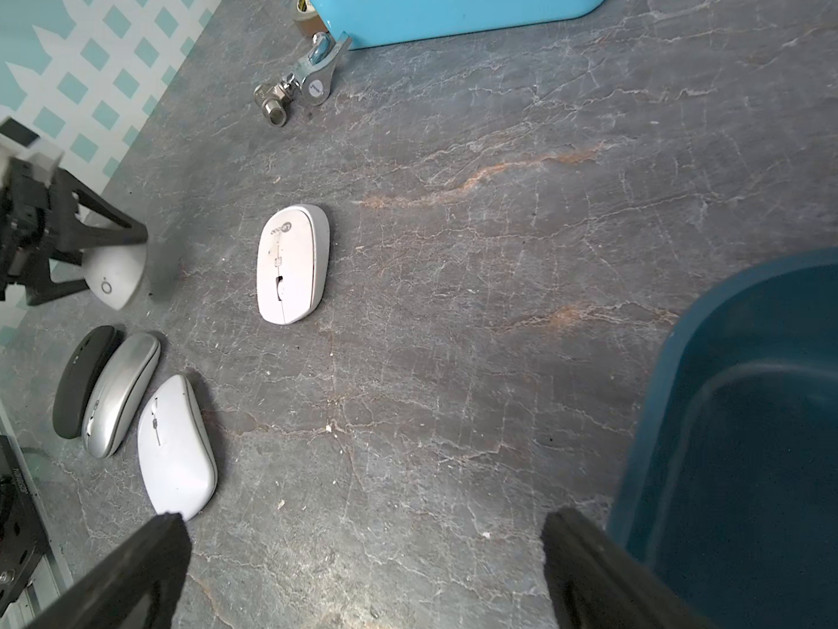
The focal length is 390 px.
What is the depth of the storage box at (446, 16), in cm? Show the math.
Actual size ≈ 22.7 cm
Edges: (320, 16), (581, 16)
Size in pixels = 581 - 320 = 261 px
Distance = focal length * actual size / size in pixels = 390 * 22.7 / 261 = 33.9 cm
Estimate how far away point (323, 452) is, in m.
0.252
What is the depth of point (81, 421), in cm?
37.4
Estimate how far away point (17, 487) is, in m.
0.399
